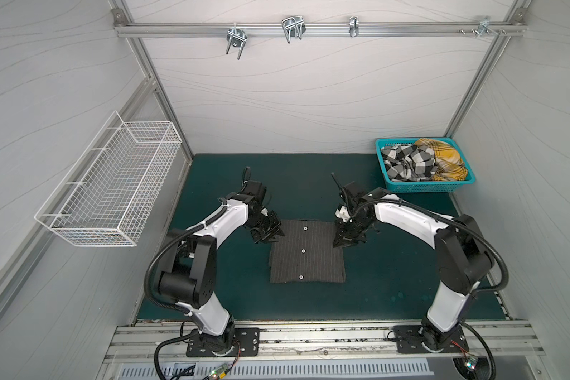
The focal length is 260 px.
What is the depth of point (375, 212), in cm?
66.5
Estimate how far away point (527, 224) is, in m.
0.787
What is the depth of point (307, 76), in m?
0.965
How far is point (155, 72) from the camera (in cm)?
94.6
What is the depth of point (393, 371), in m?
0.715
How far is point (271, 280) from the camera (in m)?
0.852
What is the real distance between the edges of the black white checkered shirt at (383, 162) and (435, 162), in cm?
19.8
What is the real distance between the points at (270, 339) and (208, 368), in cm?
17.8
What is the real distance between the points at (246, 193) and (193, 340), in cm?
44.4
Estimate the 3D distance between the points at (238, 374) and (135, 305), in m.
0.423
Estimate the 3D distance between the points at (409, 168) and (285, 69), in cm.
63.2
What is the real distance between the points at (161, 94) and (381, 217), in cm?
91.5
